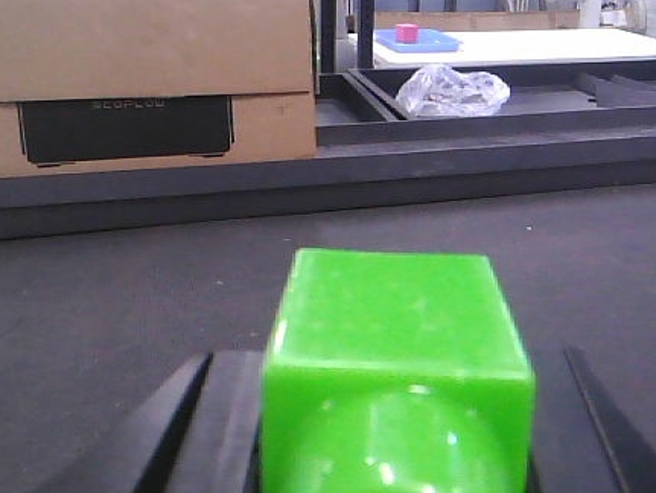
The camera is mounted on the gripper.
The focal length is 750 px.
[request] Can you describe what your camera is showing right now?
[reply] A bright green block is close to me at the bottom of the view, above a dark surface. Behind it are a brown cardboard box on the left and a crumpled clear plastic bag on a dark frame. Further back, a small pinkish-red block rests on a flat blue item on a white surface.
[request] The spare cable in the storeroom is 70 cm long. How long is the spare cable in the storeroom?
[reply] 70 cm
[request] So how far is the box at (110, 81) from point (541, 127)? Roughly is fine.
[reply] Around 27in, point to point.
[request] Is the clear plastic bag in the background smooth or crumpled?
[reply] Crumpled
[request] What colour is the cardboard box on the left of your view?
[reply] Brown
